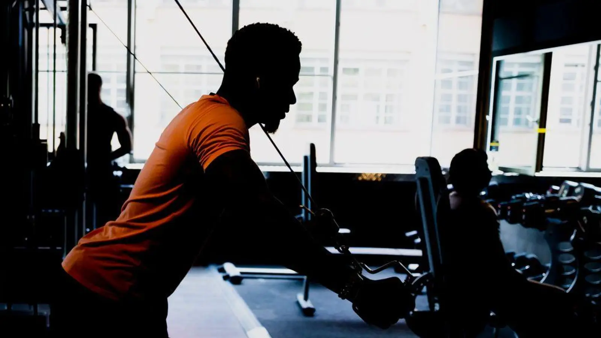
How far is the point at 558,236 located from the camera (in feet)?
13.3

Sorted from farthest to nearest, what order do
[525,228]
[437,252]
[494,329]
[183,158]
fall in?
1. [525,228]
2. [494,329]
3. [437,252]
4. [183,158]

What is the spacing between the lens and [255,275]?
196 inches

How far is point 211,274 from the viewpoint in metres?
5.09

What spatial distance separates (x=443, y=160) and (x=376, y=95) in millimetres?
950

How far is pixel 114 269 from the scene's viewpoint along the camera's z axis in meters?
1.20

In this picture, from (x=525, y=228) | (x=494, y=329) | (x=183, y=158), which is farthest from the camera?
(x=525, y=228)

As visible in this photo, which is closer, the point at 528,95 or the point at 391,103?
the point at 528,95

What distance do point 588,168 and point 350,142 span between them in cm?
253

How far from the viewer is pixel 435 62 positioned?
6.08 meters

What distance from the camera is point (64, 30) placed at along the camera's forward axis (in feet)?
12.8

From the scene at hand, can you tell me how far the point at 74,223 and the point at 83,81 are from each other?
69cm

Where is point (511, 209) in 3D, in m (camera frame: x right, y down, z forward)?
(1.41, 0.27, 4.00)

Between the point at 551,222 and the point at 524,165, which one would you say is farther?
the point at 524,165

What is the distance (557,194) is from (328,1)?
117 inches

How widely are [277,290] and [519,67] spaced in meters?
2.74

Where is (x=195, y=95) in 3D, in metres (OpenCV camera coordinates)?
(-1.03, -0.72, 5.89)

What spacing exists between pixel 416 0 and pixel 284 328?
12.5 feet

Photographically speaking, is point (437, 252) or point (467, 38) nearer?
point (437, 252)

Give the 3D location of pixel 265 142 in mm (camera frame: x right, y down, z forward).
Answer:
(-341, -265, 5926)

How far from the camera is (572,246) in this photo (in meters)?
4.01

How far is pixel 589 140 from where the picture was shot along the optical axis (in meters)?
6.29

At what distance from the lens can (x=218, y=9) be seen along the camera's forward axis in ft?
18.9
